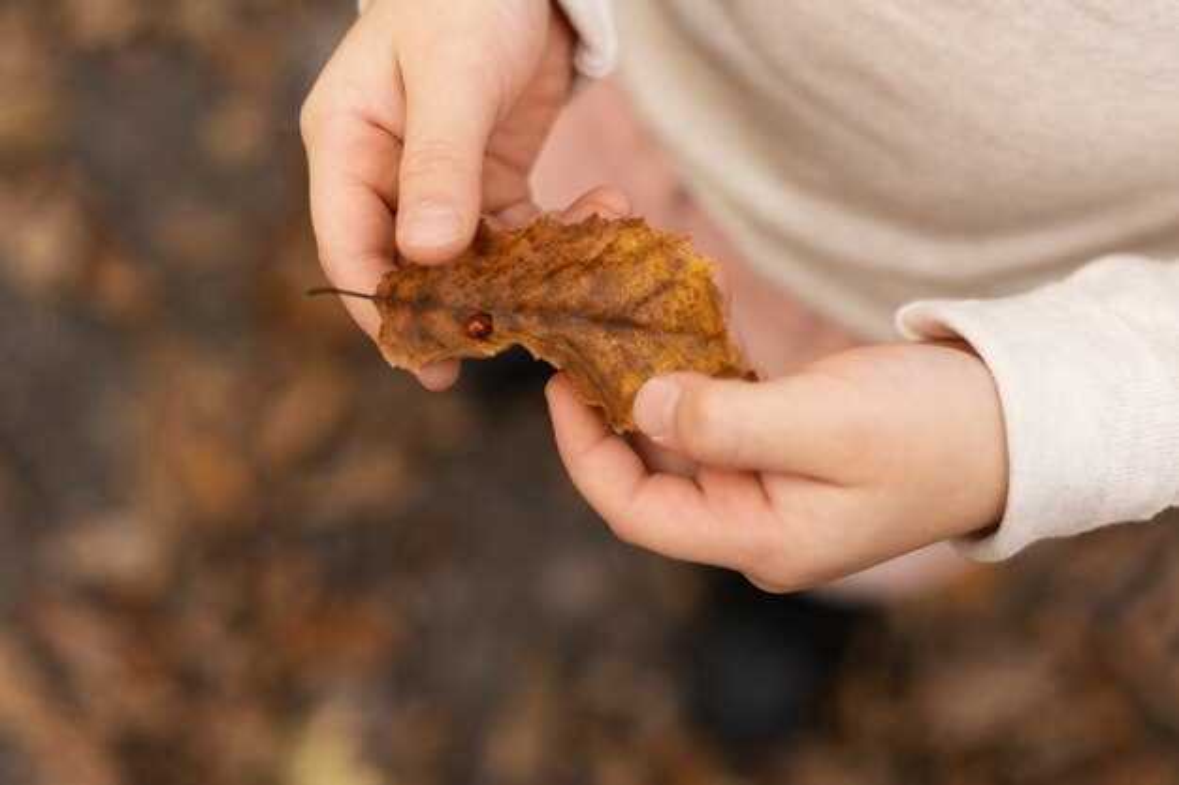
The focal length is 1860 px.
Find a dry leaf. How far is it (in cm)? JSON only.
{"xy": [565, 307], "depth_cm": 43.5}
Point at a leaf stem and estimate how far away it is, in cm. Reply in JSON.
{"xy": [341, 292], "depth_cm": 45.3}
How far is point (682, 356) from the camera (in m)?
0.434
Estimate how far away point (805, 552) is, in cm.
44.5
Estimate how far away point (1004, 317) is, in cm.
44.6
